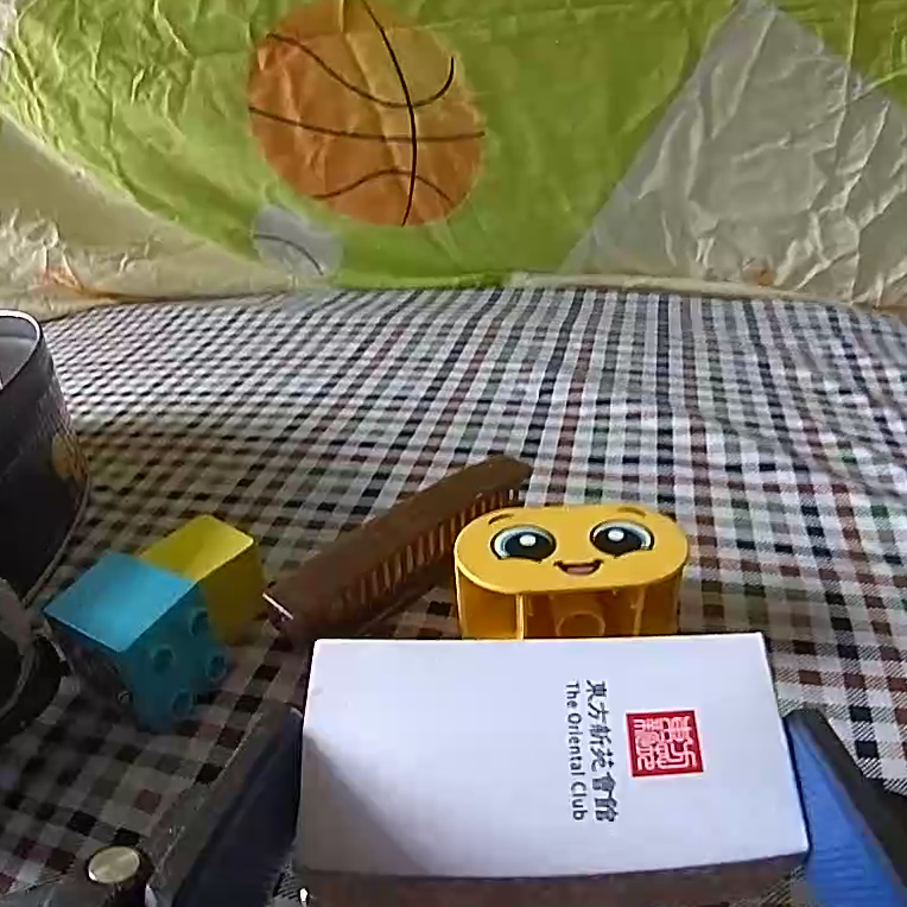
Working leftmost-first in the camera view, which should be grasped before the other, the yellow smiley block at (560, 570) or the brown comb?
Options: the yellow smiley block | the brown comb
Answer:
the brown comb
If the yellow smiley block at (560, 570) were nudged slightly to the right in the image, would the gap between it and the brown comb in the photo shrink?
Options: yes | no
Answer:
no
